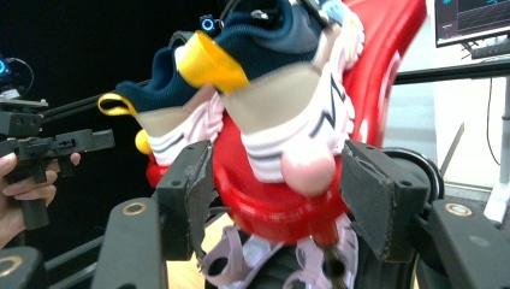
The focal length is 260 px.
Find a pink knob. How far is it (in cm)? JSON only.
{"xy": [309, 172], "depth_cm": 13.9}
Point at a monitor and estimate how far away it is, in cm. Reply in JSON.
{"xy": [473, 19], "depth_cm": 118.1}
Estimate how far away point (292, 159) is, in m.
0.143
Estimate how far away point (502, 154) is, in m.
1.336
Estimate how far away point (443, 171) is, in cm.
160.0
